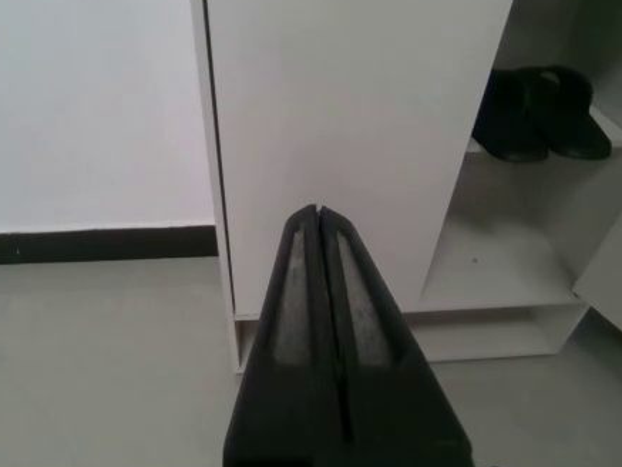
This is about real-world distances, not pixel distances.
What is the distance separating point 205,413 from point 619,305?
0.560 meters

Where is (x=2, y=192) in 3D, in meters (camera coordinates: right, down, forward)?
(-0.500, -0.066, 0.720)

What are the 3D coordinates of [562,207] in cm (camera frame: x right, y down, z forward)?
(36.3, -3.8, 69.6)

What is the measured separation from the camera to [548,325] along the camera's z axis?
72.7 centimetres

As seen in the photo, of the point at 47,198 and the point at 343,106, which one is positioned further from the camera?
the point at 47,198

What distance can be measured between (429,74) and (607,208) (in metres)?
0.357

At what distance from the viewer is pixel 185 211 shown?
2.584ft

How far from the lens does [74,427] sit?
61.5 centimetres

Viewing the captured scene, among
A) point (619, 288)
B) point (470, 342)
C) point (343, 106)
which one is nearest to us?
point (343, 106)

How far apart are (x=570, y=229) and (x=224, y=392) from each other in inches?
21.54

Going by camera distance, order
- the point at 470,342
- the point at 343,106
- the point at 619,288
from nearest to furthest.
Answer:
the point at 343,106, the point at 619,288, the point at 470,342

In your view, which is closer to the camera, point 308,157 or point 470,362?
point 308,157

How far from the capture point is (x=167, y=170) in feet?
2.402

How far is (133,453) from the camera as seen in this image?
597mm

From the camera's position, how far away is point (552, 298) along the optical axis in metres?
0.651

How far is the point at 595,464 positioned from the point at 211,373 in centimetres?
53.8

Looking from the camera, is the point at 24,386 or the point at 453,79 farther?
the point at 24,386

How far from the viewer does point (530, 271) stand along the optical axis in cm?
68.4

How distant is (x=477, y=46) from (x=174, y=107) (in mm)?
433

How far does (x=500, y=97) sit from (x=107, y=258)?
679 mm

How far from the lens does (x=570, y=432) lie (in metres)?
0.664

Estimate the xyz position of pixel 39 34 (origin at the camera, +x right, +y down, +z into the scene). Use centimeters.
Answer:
(-35.2, -25.7, 58.2)

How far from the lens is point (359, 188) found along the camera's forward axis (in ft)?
1.552
